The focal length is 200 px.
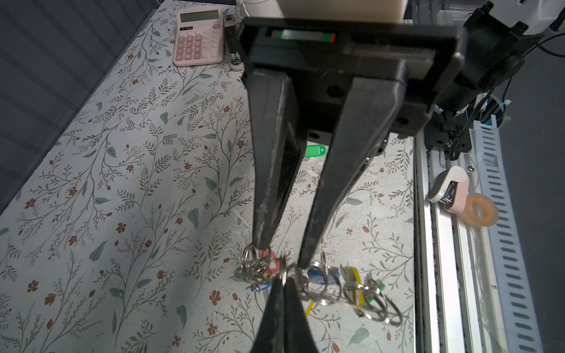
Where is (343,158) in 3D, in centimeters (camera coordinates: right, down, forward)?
(2.6, -0.7, 8.5)

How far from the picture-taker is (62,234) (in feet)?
1.11

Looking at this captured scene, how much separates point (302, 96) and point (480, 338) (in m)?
0.37

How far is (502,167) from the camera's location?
0.33 metres

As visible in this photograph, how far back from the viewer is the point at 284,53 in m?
0.10

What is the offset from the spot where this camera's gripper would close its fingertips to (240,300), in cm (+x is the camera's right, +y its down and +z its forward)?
(-6.0, 11.6, 19.1)

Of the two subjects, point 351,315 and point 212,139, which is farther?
point 212,139

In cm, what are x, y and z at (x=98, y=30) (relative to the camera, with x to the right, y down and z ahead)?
(-45.0, -33.4, 48.4)

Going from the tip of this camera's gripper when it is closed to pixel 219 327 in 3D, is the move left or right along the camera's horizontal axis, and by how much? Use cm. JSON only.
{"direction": "left", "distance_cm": 8.6}

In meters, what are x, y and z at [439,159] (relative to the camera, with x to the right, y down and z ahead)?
(0.277, -0.028, 0.349)

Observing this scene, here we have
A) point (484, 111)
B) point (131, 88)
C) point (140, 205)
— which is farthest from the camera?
point (131, 88)

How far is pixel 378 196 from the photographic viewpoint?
0.33 meters

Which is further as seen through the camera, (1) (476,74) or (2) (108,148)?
(2) (108,148)

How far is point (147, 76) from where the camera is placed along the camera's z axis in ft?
1.56

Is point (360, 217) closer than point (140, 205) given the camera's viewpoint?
Yes

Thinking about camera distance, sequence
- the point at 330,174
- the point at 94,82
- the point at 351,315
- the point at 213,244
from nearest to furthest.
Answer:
the point at 330,174 → the point at 351,315 → the point at 213,244 → the point at 94,82

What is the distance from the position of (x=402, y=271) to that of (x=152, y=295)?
1.210 ft

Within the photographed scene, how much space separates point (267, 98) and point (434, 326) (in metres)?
0.34

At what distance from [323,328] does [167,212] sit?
296 millimetres

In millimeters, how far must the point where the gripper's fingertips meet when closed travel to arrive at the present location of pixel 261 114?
79

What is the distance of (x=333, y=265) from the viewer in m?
0.30

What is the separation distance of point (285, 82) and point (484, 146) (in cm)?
43.8

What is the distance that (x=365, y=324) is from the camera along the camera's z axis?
0.27m

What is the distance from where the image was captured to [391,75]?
0.261ft

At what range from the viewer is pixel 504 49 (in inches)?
9.98

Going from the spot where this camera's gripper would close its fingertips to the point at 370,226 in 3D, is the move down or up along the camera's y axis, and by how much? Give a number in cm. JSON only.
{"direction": "down", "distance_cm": 2.2}

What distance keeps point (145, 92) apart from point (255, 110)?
0.49m
